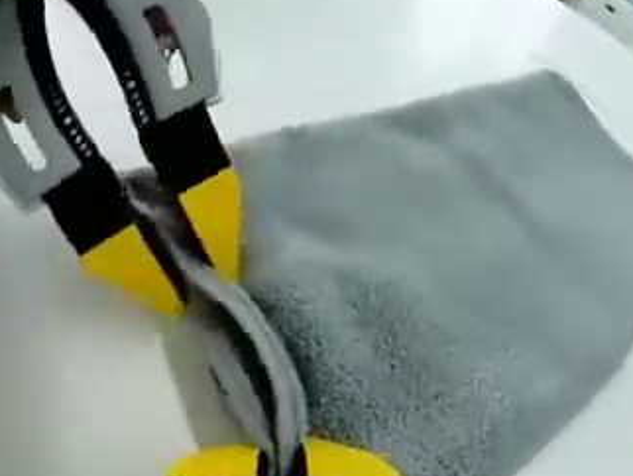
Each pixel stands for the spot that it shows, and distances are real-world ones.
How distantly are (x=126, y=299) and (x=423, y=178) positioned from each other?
0.148 metres

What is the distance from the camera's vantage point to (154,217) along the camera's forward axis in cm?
15.2

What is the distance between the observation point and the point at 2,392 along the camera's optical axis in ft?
0.377

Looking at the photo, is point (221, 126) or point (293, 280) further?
point (221, 126)

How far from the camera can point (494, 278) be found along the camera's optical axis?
0.554ft

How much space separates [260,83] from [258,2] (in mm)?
174

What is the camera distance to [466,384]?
0.442 ft

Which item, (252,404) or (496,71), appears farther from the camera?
(496,71)

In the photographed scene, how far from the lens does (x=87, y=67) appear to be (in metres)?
0.258

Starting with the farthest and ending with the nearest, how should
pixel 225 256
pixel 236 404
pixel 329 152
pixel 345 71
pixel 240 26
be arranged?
1. pixel 240 26
2. pixel 345 71
3. pixel 329 152
4. pixel 225 256
5. pixel 236 404

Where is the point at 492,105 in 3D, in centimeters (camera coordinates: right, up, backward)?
(11.7, 8.7, -24.8)

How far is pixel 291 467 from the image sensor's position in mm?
103

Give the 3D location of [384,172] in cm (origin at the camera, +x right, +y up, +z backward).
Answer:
(3.4, 3.2, -20.2)

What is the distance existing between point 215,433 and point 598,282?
19.1 cm

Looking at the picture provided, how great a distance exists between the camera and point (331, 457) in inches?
3.72

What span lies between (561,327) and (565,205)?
8.3 centimetres

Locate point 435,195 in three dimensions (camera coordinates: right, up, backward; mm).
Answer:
(58, 21, -196)

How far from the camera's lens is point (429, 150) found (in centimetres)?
21.6

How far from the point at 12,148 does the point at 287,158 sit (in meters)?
0.128

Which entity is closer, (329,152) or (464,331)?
(464,331)

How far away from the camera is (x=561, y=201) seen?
0.208 meters

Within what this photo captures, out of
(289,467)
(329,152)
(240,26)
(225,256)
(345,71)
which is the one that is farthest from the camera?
(240,26)

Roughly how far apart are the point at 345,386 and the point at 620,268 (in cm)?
17.1
